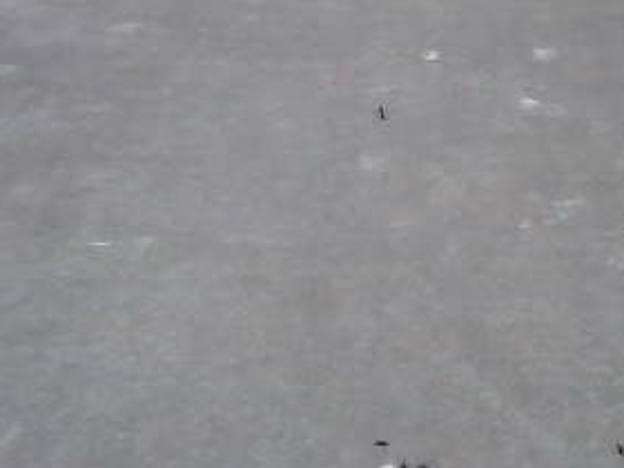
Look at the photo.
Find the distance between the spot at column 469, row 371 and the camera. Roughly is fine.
Roughly 0.33 m from the viewpoint.

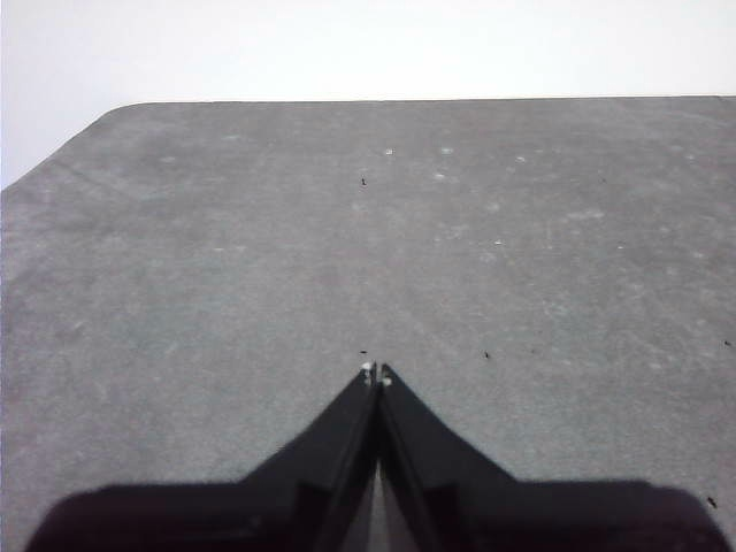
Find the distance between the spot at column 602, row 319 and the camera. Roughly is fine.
Roughly 0.33 m from the viewpoint.

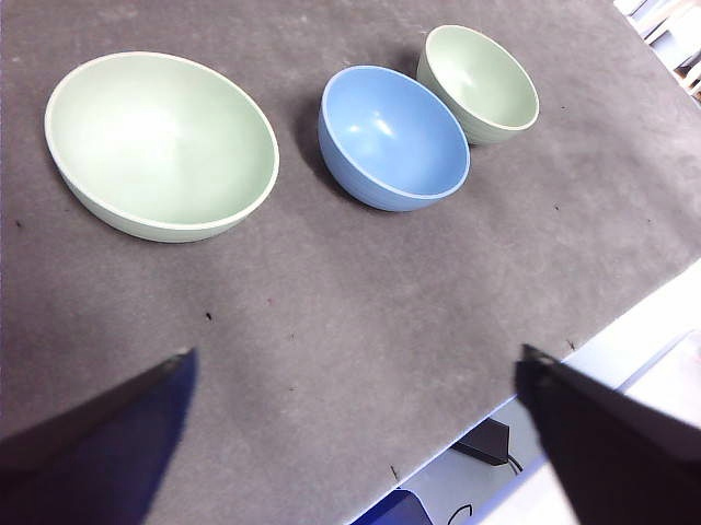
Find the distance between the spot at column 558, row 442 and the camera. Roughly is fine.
Roughly 0.10 m from the viewpoint.

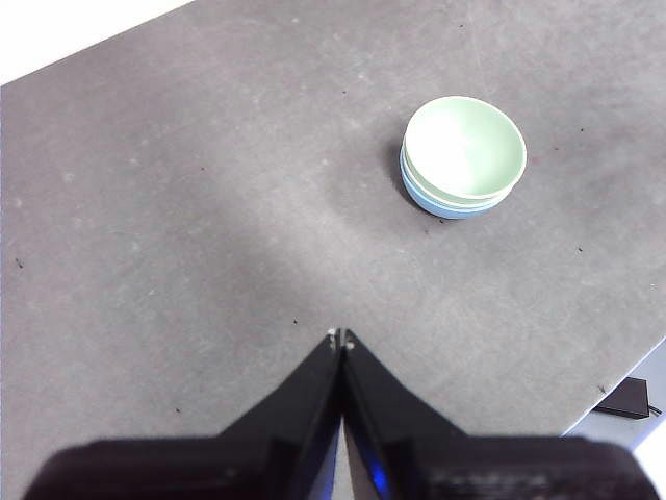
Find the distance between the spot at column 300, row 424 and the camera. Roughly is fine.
Roughly 0.08 m from the viewpoint.

